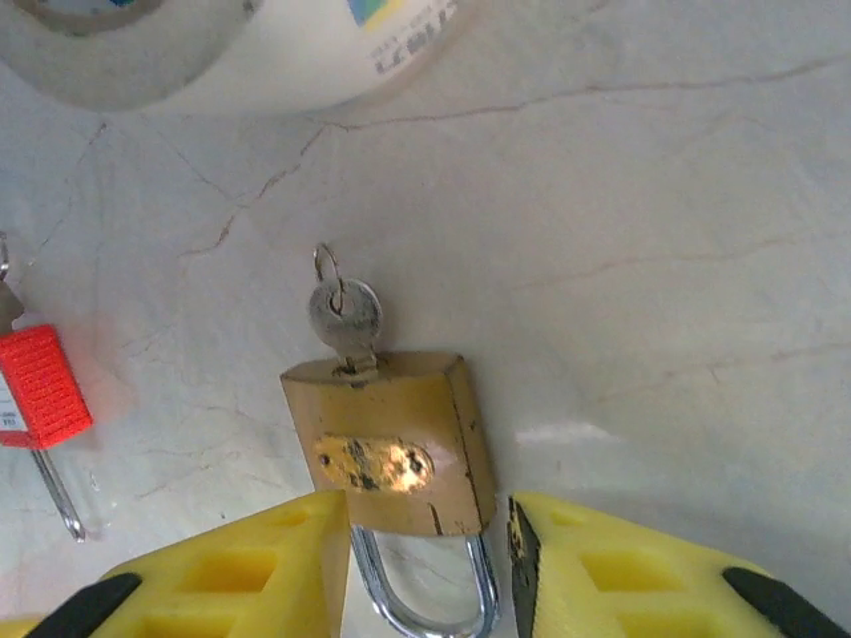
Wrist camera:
Question: Give the vector from the gripper fingertips to the steel shackle in cm, in the camera frame with x forward, y right, z up.
Answer: (5.6, 0.0, -4.7)

Question: Using the camera's axis convention (x forward, y right, z up), give the vector in cm that goes from the gripper's fingertips to the silver key.
Answer: (2.6, -1.8, 3.6)

Question: Could you estimate how far the white tape roll is from the gripper's fingertips in each direction? Please give signed x, y, z in cm, where the axes are x forward, y right, z up.
Answer: (-2.7, -3.0, 7.1)

